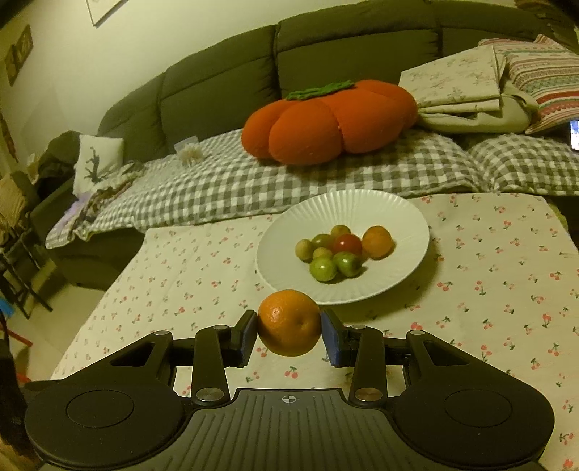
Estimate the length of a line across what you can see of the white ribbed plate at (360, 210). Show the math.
Physical size ~ 20.7 cm
Edges: (256, 260), (429, 233)
Size in pixels = sqrt((429 - 256)**2 + (260 - 233)**2) = 175 px
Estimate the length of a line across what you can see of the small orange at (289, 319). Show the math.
Physical size ~ 3.4 cm
Edges: (289, 289), (289, 355)
Size in pixels = 355 - 289 = 66 px
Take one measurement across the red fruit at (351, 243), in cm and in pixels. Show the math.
Physical size ~ 3.4 cm
Edges: (334, 242), (361, 245)
Size in pixels = sqrt((361 - 334)**2 + (245 - 242)**2) = 27 px
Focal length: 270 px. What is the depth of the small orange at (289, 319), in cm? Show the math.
Distance from the camera = focal length * physical size / size in pixels = 270 * 3.4 / 66 = 13.9 cm
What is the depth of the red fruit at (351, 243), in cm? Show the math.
Distance from the camera = focal length * physical size / size in pixels = 270 * 3.4 / 27 = 34.0 cm
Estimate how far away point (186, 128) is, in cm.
100.1
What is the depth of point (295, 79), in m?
0.816
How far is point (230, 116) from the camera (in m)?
0.919
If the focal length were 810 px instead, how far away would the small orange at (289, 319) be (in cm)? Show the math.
Distance from the camera = focal length * physical size / size in pixels = 810 * 3.4 / 66 = 41.7 cm
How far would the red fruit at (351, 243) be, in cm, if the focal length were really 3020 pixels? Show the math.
Distance from the camera = focal length * physical size / size in pixels = 3020 * 3.4 / 27 = 380.3 cm
